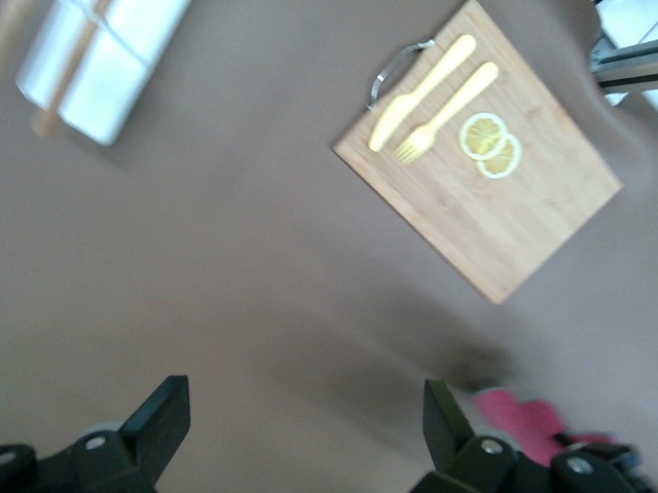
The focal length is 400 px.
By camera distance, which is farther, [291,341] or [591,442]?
[291,341]

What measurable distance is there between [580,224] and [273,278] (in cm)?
44.3

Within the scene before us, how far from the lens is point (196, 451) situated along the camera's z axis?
0.617 m

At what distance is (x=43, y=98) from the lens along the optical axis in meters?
0.449

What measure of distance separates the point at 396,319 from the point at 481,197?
8.26 inches

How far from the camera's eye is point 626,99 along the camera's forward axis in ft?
1.724

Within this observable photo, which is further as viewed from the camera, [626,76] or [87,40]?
[626,76]

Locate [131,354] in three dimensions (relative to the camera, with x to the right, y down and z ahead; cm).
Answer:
(-28.4, 14.7, 55.9)

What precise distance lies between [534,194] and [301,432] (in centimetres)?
49.6

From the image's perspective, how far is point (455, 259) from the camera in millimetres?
560

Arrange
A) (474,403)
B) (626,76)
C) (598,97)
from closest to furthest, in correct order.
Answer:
(626,76)
(598,97)
(474,403)

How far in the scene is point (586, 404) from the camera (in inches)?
26.40

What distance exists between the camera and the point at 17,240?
499 mm

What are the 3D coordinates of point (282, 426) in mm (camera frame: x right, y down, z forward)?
(-78, 275, 619)

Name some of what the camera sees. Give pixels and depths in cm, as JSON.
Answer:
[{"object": "cloth", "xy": [519, 416], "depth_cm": 51.4}]

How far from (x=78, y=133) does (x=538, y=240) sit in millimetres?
617

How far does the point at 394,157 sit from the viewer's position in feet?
1.651

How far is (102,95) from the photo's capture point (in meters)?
0.454
